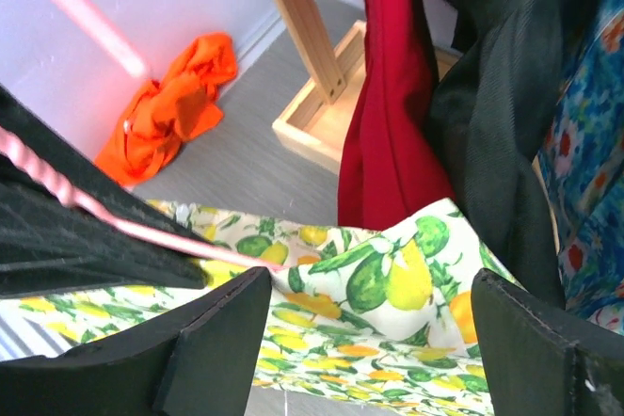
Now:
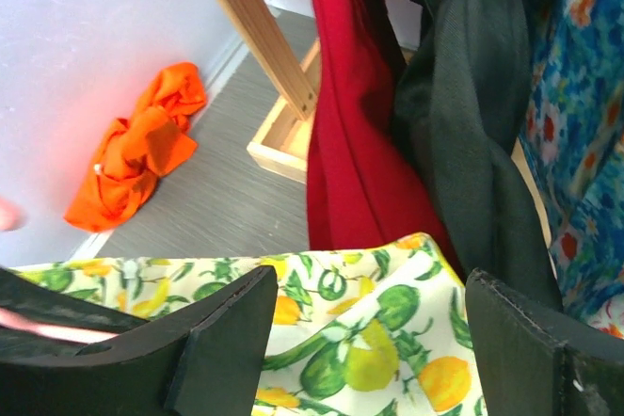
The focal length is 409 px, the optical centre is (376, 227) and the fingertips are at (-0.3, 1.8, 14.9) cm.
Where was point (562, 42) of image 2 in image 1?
[590, 64]
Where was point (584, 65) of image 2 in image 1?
[607, 89]
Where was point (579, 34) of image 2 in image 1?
[606, 59]
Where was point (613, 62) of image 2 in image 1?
out of view
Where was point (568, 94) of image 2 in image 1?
[588, 114]
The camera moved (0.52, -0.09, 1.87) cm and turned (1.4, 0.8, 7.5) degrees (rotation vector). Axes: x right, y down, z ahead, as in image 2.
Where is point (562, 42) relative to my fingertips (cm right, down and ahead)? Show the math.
Same point in image 1: (590, 64)
Lens distortion: small
Corrected for the turn = (590, 64) rotated by (-1.4, -0.8, -7.5) degrees = (559, 51)
Disparity in y = 51 - 42 = 9 px, too small to triangulate
Depth by eye ≈ 30.4 cm
Right of the camera ≈ 14.0 cm
Down from the camera ≈ -13.9 cm
Offset = (right, down, depth) - fingertips = (14.0, -13.9, 30.4) - (-0.3, 1.8, 14.9) = (14.3, -15.7, 15.5) cm
Between the fingers? no
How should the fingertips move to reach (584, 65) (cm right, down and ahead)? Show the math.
Same point in image 1: (607, 89)
Lens distortion: small
Corrected for the turn = (607, 89) rotated by (-1.4, -0.8, -7.5) degrees = (579, 73)
Disparity in y = 73 - 65 = 8 px, too small to triangulate
Depth by eye ≈ 29.3 cm
Right of the camera ≈ 15.1 cm
Down from the camera ≈ -11.7 cm
Offset = (right, down, depth) - fingertips = (15.1, -11.7, 29.3) - (-0.3, 1.8, 14.9) = (15.4, -13.5, 14.4) cm
Between the fingers? no
